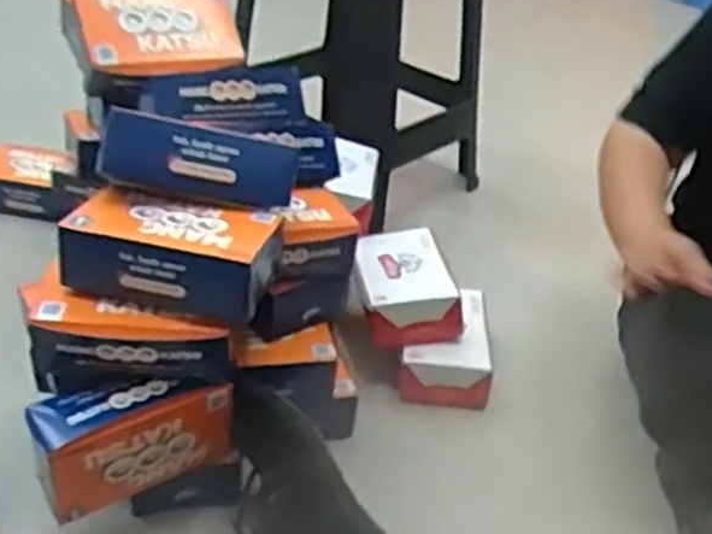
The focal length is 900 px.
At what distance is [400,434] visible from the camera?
107.5cm

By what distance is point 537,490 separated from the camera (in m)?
1.01

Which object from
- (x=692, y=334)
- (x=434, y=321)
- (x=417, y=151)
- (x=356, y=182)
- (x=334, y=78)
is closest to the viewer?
(x=692, y=334)

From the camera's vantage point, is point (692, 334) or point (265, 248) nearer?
point (265, 248)

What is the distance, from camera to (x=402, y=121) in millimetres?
1437

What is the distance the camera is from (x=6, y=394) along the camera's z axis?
3.611 feet

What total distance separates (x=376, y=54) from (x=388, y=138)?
13.0 cm

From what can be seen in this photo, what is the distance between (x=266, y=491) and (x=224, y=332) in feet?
0.52

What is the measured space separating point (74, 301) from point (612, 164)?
0.58 m

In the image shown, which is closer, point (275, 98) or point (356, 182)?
point (275, 98)

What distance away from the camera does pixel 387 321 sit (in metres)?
1.09

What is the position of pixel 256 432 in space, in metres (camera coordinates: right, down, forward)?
(-0.102, 0.170, 0.927)

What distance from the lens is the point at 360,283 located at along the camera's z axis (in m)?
1.13

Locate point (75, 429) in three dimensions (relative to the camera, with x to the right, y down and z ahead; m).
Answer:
(-0.244, 0.142, 0.797)

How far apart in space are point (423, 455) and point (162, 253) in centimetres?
42.1

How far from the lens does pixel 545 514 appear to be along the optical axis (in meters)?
0.98

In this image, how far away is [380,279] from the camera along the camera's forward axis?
1126 millimetres

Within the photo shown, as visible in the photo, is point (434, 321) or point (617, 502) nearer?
point (617, 502)

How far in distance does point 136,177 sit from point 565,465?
1.917 feet

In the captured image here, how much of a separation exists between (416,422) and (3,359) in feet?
1.62

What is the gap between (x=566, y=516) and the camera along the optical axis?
976 millimetres

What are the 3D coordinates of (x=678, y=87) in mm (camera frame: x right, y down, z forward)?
(368, -205, 1007)

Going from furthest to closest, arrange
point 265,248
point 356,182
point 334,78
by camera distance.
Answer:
point 334,78 → point 356,182 → point 265,248
